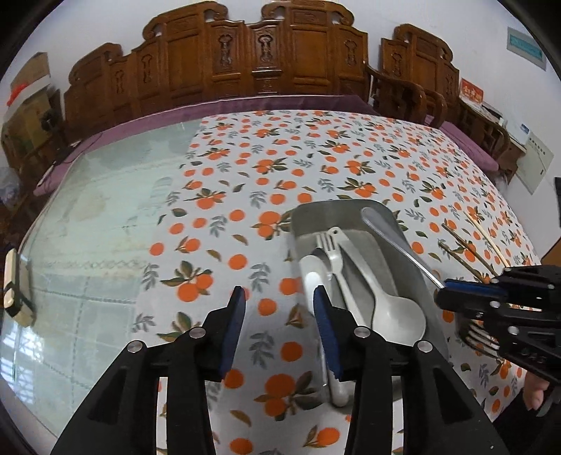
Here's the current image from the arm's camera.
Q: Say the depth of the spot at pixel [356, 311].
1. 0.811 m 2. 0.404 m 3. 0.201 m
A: 3. 0.201 m
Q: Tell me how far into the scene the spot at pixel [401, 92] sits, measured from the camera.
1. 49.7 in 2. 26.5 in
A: 2. 26.5 in
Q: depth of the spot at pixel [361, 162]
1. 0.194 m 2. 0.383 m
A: 2. 0.383 m
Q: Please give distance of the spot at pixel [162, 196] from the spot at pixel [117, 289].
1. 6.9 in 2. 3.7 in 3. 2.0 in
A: 1. 6.9 in
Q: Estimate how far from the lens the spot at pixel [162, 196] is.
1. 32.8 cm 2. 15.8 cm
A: 1. 32.8 cm
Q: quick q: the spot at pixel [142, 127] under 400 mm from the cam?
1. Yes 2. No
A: 2. No
